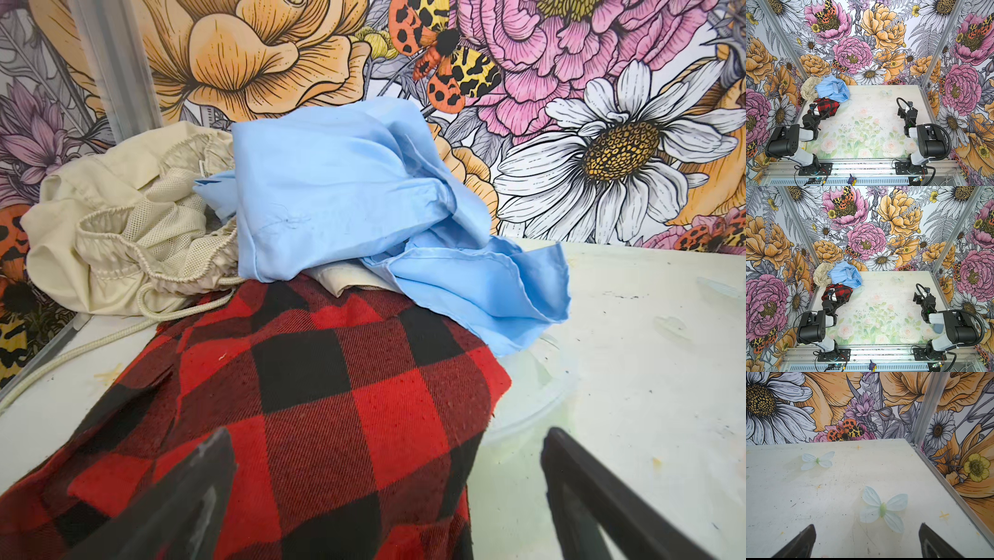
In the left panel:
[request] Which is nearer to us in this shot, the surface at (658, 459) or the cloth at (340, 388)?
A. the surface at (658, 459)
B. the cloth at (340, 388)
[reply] B.
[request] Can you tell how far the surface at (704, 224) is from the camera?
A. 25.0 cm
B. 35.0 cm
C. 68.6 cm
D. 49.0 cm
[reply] D.
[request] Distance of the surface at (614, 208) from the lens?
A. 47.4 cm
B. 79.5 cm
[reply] A.
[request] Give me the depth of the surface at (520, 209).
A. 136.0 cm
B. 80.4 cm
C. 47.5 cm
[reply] C.
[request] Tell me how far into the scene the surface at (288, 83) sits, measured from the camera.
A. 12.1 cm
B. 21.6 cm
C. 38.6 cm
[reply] C.
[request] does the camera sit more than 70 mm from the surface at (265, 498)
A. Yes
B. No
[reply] A.
